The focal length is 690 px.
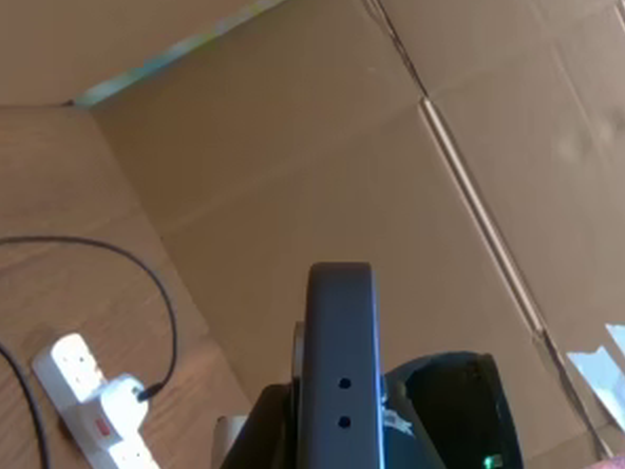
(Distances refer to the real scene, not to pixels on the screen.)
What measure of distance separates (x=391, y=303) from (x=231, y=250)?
24.7 cm

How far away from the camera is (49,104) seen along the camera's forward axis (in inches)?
34.89

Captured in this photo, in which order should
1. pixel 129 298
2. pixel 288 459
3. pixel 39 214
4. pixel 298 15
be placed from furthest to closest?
pixel 298 15 → pixel 129 298 → pixel 39 214 → pixel 288 459

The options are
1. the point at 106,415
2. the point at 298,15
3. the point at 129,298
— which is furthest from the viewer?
the point at 298,15

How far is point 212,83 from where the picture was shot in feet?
3.212

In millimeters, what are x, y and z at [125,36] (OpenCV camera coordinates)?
(-209, -222, 764)

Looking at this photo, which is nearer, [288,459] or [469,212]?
[288,459]

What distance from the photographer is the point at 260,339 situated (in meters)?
1.043

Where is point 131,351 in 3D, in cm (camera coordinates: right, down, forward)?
(-20.6, 13.3, 81.4)

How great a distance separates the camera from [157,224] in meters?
1.030

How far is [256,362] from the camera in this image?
105.1cm

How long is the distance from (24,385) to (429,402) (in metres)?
0.442

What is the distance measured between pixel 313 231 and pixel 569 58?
43.2 cm

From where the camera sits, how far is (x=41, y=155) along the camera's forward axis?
2.700 feet

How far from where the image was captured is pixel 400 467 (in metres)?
0.072

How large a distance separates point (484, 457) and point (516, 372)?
0.732 meters

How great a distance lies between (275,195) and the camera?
998 millimetres

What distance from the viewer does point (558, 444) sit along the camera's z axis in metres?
1.010

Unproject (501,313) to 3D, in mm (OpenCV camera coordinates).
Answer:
(272, 113, 985)

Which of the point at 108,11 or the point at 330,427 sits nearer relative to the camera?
the point at 330,427

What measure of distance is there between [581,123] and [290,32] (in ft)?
1.396

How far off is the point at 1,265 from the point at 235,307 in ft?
1.387

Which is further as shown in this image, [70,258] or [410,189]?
[410,189]
